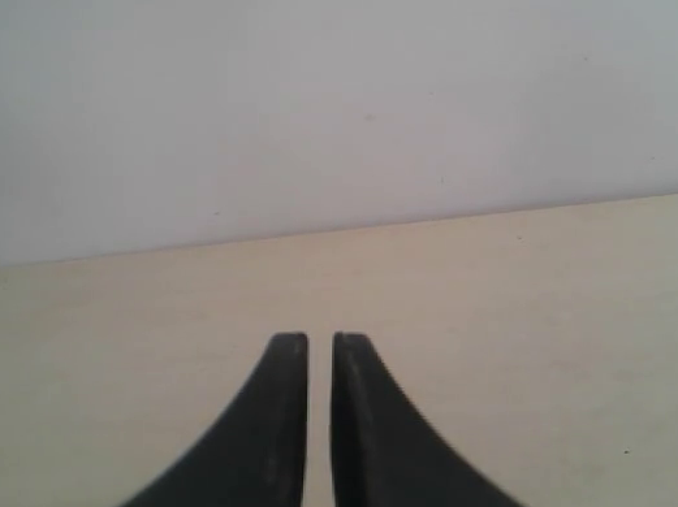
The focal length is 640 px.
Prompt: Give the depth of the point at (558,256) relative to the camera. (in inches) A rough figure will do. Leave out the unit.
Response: 25

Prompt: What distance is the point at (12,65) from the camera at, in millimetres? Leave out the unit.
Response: 582

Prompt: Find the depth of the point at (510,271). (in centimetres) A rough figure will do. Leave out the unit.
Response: 61

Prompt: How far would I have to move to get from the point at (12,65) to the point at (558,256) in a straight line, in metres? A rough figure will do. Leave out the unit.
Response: 0.55

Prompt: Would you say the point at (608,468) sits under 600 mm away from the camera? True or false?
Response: true

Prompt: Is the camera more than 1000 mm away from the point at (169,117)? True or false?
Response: false

